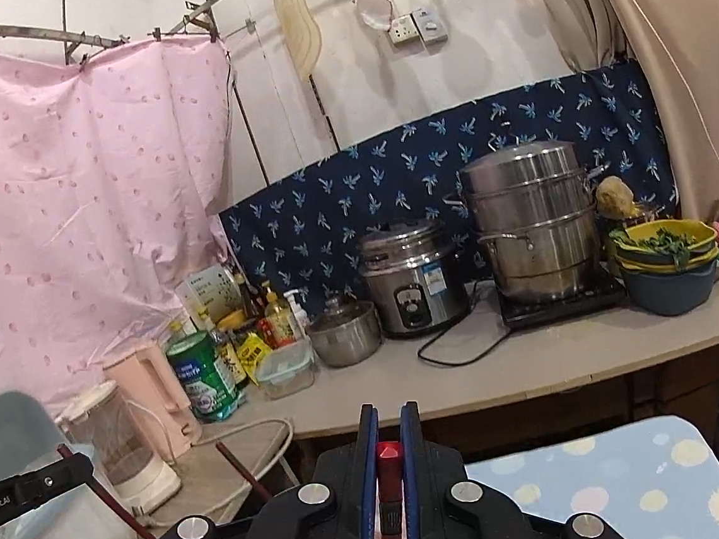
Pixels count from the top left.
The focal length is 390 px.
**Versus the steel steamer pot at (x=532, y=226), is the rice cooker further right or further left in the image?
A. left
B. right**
A

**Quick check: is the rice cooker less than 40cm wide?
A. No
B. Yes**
B

